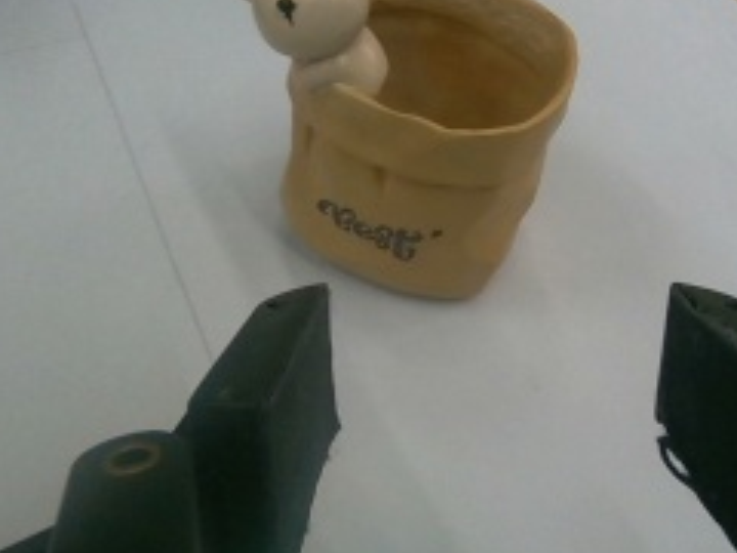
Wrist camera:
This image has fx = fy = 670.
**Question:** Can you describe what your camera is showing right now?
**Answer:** A tan container shaped like a sack with a folded rim stands on a pale, smooth surface, with a cream-coloured figure attached to its edge and dark decorative lettering on its front. The container looks empty. My two dark gripper fingers are open in the foreground, and a thin line runs across the surface on the left.

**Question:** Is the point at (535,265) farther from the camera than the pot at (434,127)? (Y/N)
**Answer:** Y

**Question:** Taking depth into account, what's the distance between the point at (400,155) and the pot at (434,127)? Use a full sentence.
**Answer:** distance from the point at (400,155) to the pot at (434,127) is roughly 1.2cm

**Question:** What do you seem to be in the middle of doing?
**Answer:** Probably reaching for the tan container with an open gripper.

